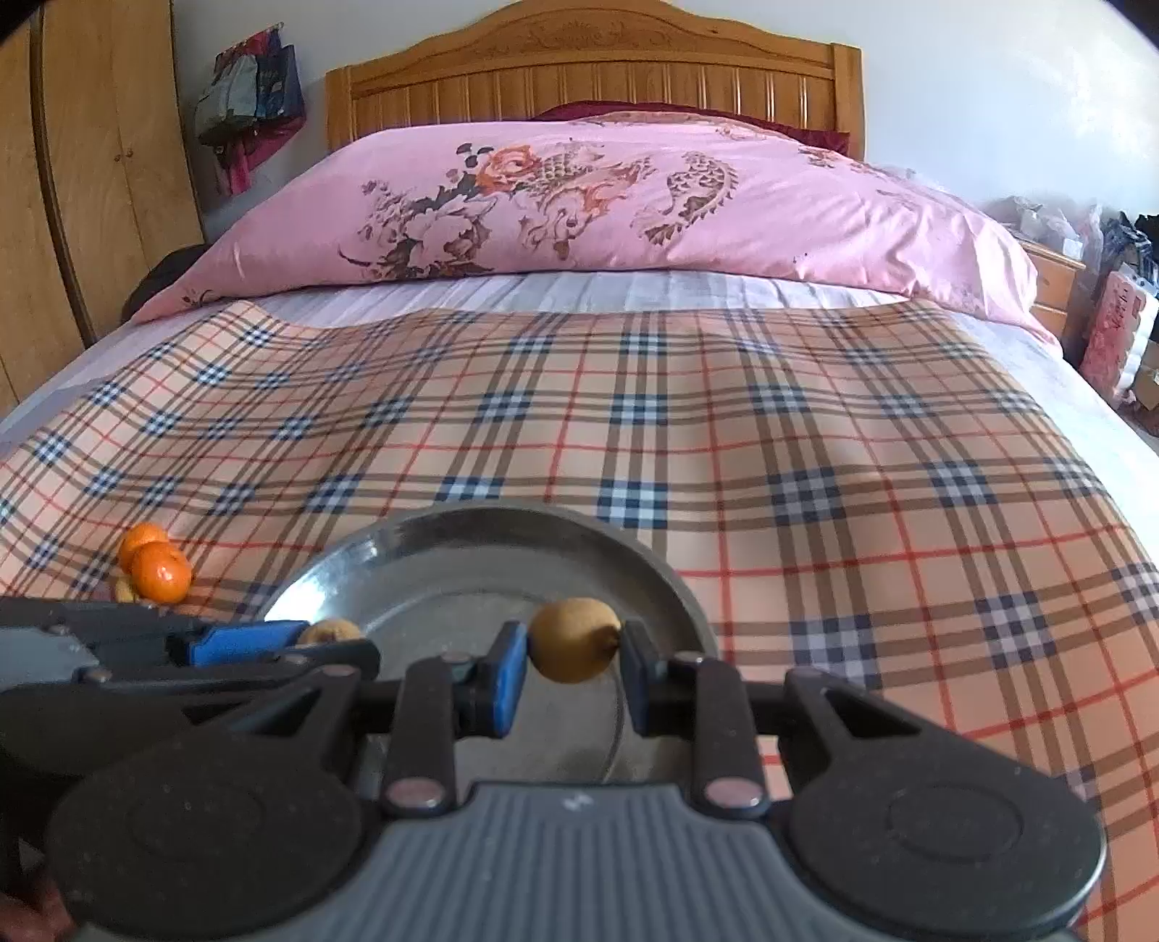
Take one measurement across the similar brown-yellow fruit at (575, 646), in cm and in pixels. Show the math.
Actual span ≈ 2.3 cm
Endpoints: (575, 597), (575, 684)
Apparent span = 684 − 597 = 87 px
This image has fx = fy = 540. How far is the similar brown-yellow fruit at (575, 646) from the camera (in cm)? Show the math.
Distance = focal length × actual span / apparent span = 540 × 2.3 / 87 = 14.3 cm
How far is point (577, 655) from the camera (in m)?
0.136
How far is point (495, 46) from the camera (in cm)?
137.8
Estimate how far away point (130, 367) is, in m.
0.473
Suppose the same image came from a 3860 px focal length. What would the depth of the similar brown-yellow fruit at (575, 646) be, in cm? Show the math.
Distance = focal length × actual span / apparent span = 3860 × 2.3 / 87 = 102.0 cm
